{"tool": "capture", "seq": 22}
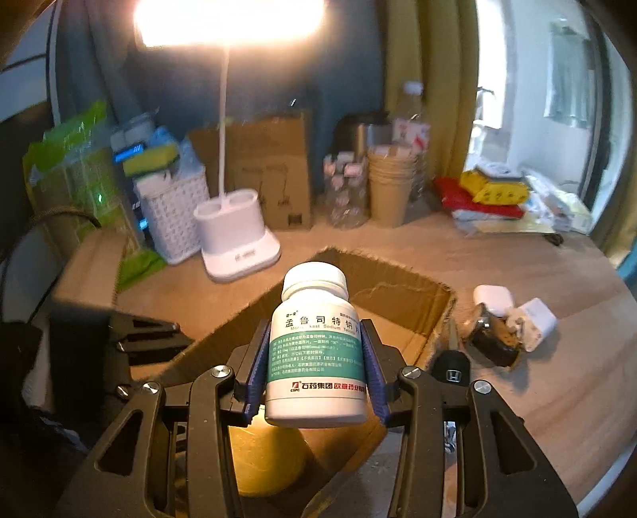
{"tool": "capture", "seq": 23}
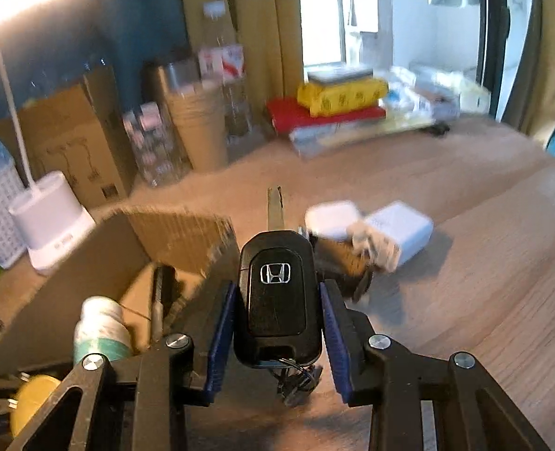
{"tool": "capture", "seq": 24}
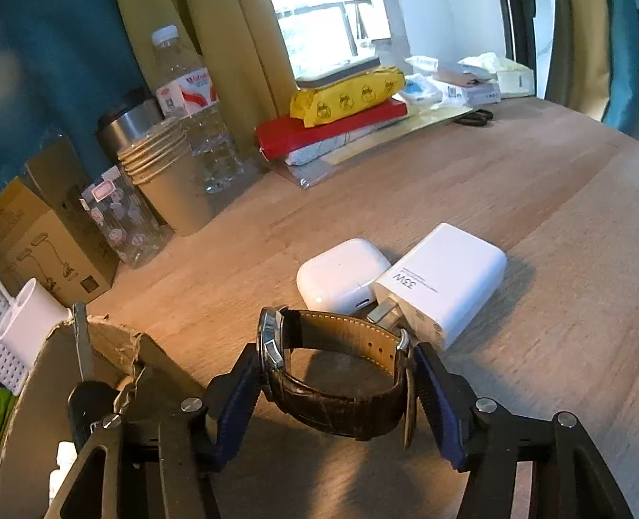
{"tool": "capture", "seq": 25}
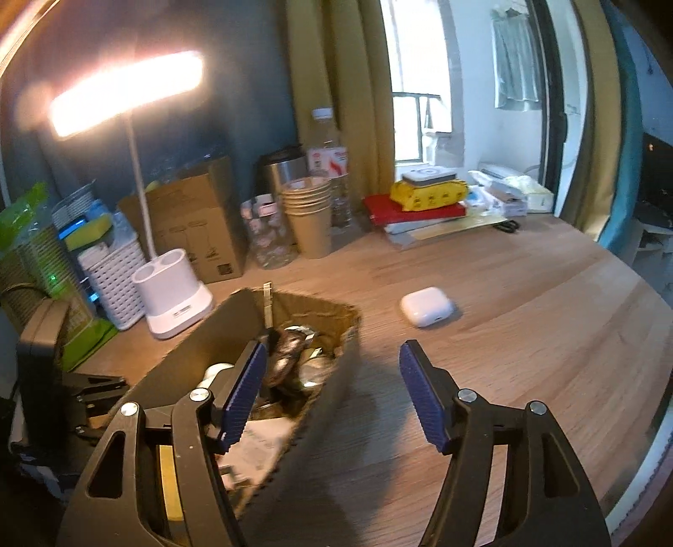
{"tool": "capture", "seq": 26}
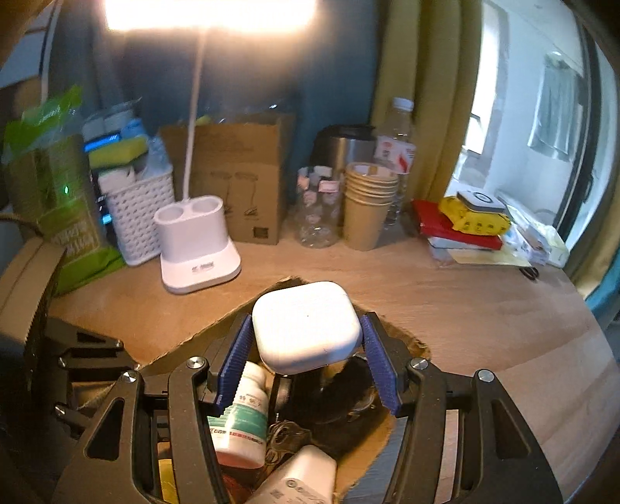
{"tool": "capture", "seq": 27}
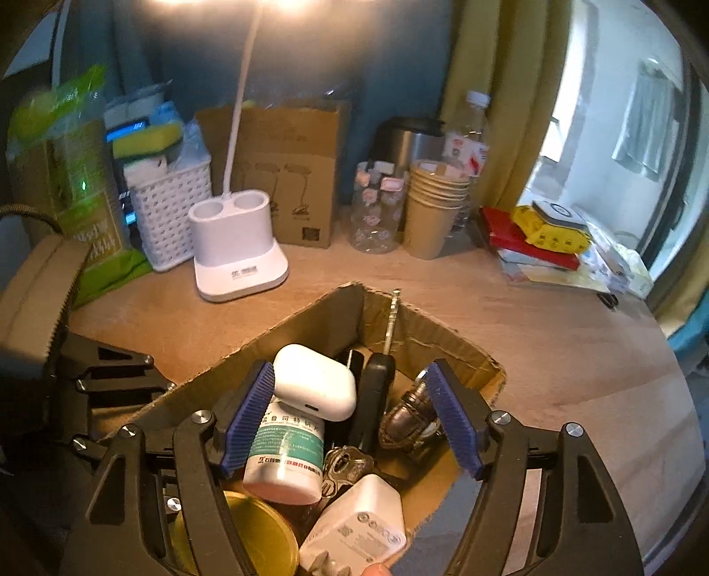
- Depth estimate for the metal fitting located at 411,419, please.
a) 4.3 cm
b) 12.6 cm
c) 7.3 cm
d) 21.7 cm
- b) 12.6 cm
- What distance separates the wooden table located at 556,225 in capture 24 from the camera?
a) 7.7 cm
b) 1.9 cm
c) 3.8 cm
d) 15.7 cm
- d) 15.7 cm
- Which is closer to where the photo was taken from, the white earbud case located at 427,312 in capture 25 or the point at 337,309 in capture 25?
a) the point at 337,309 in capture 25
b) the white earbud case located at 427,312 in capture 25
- a) the point at 337,309 in capture 25
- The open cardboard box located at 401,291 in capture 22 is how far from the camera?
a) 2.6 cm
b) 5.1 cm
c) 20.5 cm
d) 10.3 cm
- c) 20.5 cm
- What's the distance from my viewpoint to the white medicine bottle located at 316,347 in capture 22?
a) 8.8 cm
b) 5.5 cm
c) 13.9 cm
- a) 8.8 cm
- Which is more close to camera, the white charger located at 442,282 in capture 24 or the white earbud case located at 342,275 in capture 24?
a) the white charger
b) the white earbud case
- a) the white charger
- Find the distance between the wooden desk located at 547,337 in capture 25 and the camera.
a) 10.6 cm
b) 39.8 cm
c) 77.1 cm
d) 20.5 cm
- d) 20.5 cm
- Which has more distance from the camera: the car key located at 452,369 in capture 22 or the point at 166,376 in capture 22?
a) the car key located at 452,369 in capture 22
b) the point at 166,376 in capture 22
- a) the car key located at 452,369 in capture 22
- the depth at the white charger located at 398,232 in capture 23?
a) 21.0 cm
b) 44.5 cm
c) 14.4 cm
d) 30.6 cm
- a) 21.0 cm
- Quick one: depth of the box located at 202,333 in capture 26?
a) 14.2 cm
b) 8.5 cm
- a) 14.2 cm
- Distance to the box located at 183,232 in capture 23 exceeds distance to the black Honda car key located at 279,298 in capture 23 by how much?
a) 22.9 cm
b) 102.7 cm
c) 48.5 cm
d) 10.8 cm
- d) 10.8 cm
